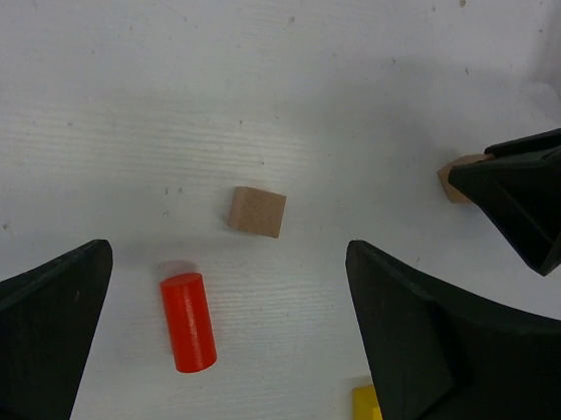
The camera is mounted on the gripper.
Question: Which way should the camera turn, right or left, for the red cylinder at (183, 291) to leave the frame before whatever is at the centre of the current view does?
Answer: Right.

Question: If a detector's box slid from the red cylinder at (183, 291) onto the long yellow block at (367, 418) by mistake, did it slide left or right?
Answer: Right.

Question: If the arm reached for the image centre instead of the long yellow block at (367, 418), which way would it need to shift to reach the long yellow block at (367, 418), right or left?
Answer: Right.

